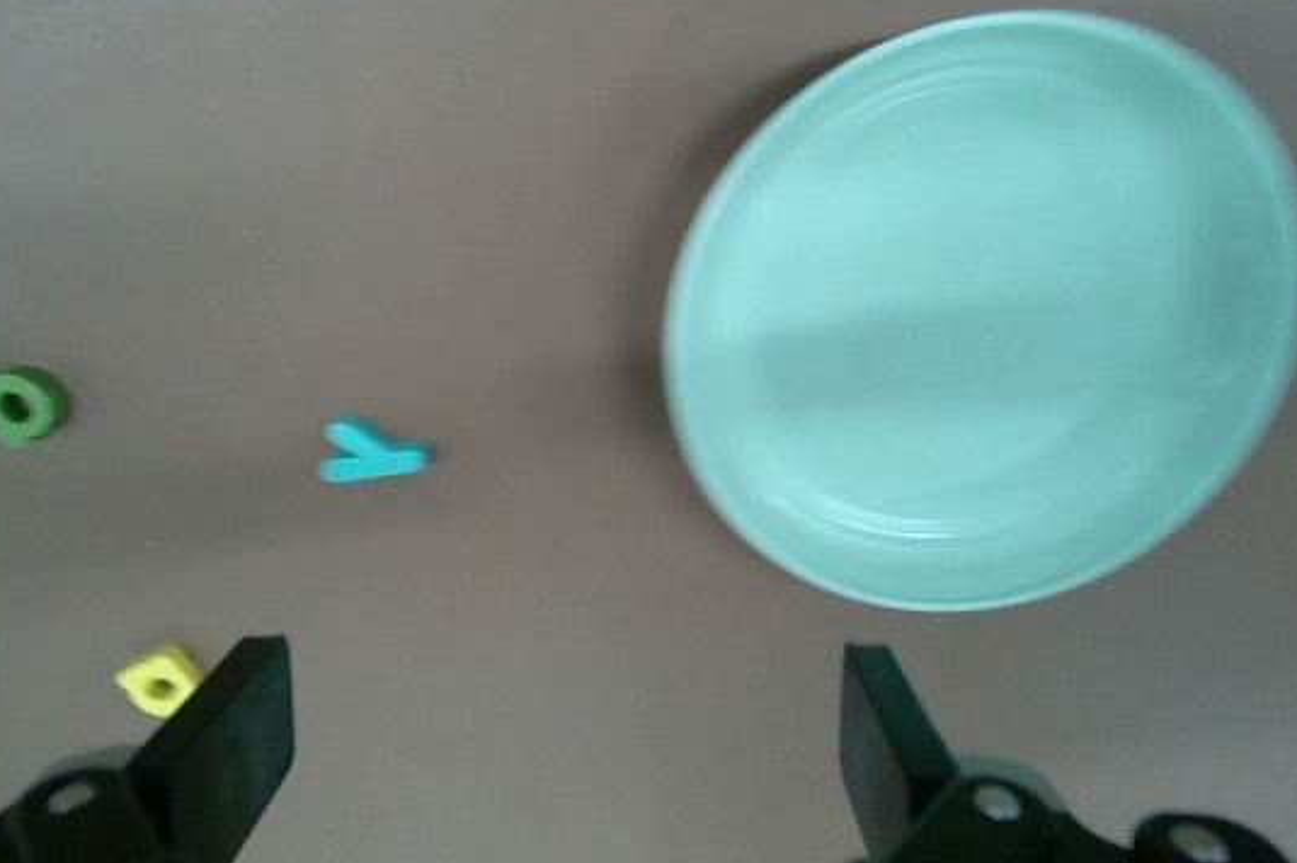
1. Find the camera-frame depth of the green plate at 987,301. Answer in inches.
12.2 inches.
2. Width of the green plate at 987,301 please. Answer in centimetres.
20.2 centimetres.
